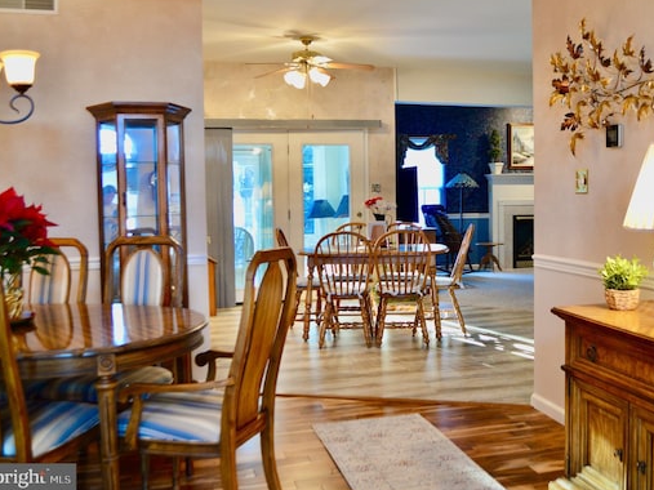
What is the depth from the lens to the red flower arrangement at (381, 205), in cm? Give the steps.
Edges: (364, 203), (395, 207)
Real size across the line of sight ≈ 31.7 cm
Size in the image = √((395 - 364)² + (207 - 203)²) = 31 px
Focal length ≈ 670 px
Depth = focal length × real size / size in the image = 670 × 31.7 / 31 = 685.1 cm
